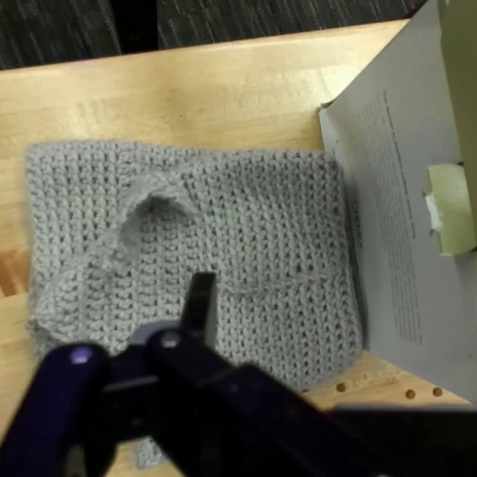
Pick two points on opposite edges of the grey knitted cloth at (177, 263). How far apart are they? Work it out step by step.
Actual span: about 18.2 cm
Edge pixels: (31, 256), (352, 273)
Span in the image = sqrt((352 - 31)^2 + (273 - 256)^2) = 321 px
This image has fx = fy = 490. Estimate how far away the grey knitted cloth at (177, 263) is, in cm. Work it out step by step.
Distance = focal length * actual span / span in the image = 490 * 18.2 / 321 = 27.8 cm
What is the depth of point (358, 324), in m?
0.29
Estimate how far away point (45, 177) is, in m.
0.27
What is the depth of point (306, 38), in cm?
31.5
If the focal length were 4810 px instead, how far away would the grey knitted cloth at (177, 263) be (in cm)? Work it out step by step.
Distance = focal length * actual span / span in the image = 4810 * 18.2 / 321 = 272.7 cm
